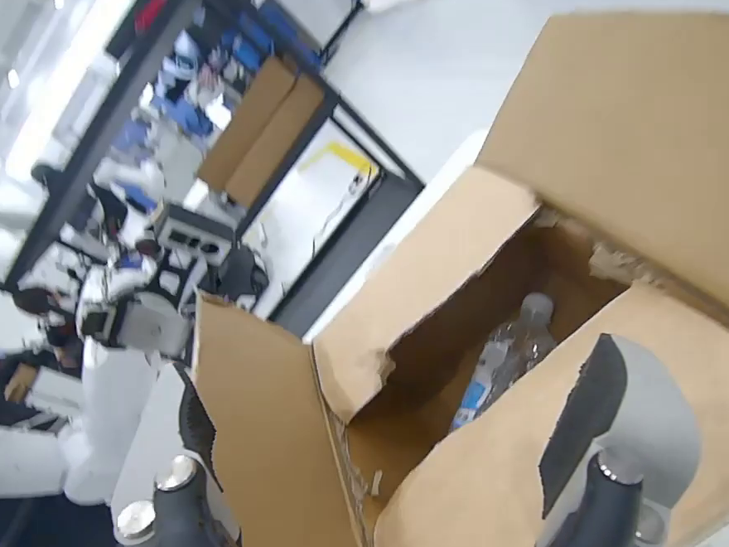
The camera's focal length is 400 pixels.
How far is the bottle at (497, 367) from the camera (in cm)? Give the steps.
Actual span ≈ 13.6 cm
Edge pixels: (455, 415), (553, 307)
Span in the image = √((553 - 455)² + (415 - 307)²) = 146 px
Depth = focal length · actual span / span in the image = 400 · 13.6 / 146 = 37.3 cm
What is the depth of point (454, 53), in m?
2.074
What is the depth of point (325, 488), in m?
0.262
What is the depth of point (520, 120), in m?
0.302
